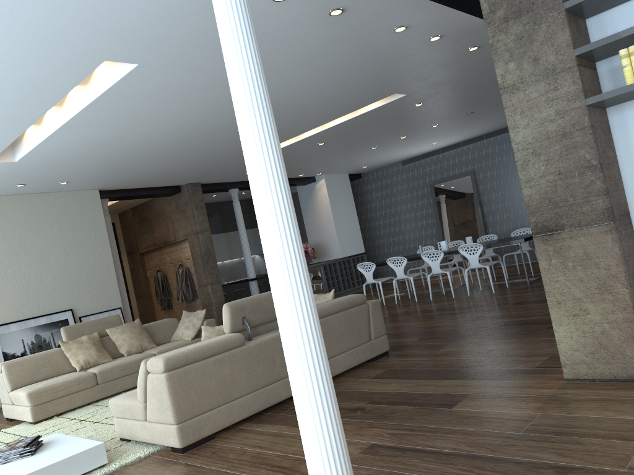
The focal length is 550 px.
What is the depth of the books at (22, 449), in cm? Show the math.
Opposite edges: (0, 450), (42, 440)
Physical size ≈ 32.8 cm
Size in pixels = sqrt((42 - 0)^2 + (450 - 440)^2) = 43 px
Depth = focal length * physical size / size in pixels = 550 * 32.8 / 43 = 419.5 cm
